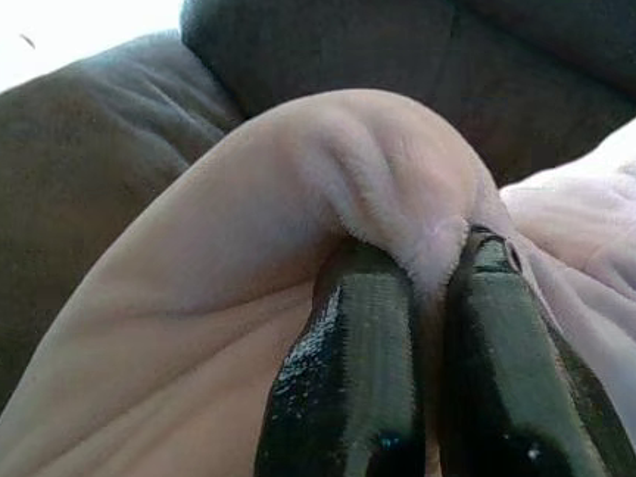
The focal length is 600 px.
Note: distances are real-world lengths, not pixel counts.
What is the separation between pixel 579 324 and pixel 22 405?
11.6cm

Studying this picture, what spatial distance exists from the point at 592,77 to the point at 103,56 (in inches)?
18.45

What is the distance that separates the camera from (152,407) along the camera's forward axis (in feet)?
0.360

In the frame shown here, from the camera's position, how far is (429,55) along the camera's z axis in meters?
0.555

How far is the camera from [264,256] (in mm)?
103

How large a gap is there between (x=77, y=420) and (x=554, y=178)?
0.659ft

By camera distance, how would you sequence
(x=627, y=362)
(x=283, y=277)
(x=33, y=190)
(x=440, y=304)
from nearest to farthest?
1. (x=440, y=304)
2. (x=283, y=277)
3. (x=627, y=362)
4. (x=33, y=190)

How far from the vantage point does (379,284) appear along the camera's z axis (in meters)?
0.072

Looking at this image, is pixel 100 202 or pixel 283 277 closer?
pixel 283 277

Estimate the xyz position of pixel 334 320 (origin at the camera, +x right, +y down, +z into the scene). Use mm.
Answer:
(2, 9, 68)

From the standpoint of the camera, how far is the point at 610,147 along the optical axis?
25.7cm

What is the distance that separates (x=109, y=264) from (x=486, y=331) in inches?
3.12

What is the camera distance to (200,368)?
111 mm

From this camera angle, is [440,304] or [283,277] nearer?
[440,304]

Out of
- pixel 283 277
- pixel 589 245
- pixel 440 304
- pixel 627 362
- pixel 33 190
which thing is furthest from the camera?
pixel 33 190

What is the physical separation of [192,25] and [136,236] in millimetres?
525

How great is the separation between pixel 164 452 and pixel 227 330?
2.3 centimetres

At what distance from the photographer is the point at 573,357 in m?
0.065

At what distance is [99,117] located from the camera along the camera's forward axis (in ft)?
1.595

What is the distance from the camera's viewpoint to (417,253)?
3.12 inches

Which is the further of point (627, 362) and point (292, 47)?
point (292, 47)

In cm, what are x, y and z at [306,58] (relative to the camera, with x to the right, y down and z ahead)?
(-1.0, -17.2, 56.0)

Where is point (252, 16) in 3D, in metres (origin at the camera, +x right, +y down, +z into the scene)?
(-0.061, -0.210, 0.560)
